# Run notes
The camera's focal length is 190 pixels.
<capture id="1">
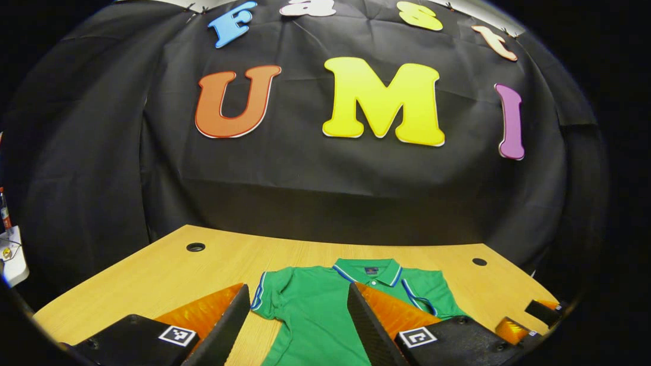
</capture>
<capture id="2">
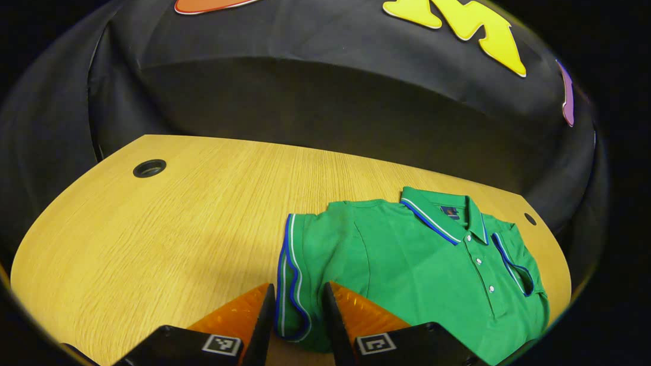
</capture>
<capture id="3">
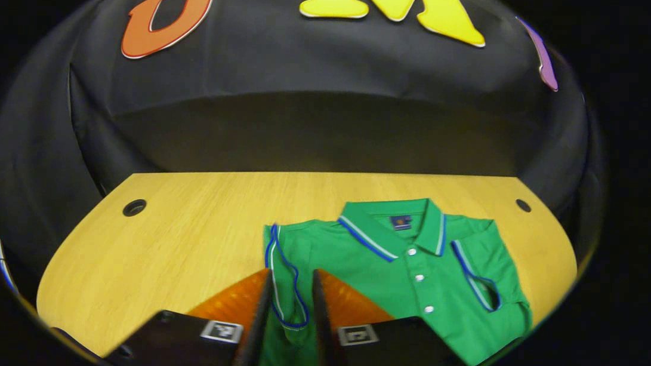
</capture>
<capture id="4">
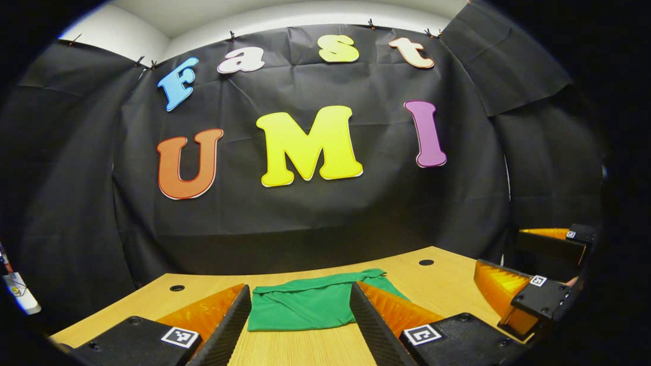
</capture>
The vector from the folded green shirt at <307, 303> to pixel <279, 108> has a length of 67.2 centimetres.
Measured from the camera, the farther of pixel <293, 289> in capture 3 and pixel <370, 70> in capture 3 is pixel <370, 70> in capture 3.
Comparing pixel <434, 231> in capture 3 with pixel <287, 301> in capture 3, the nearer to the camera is pixel <287, 301> in capture 3.
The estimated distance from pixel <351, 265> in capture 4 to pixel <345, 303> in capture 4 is 23.8 centimetres.
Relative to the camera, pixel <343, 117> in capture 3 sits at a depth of 26.2 centimetres.
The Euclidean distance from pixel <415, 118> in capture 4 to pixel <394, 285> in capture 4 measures 67.9 centimetres.
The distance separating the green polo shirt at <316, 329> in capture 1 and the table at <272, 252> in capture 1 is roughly 26.8 centimetres.
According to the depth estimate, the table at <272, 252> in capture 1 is 43.7 centimetres from the camera.
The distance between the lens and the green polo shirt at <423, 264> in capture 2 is 16.7 centimetres.
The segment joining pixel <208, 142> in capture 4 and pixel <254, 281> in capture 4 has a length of 54.8 centimetres.
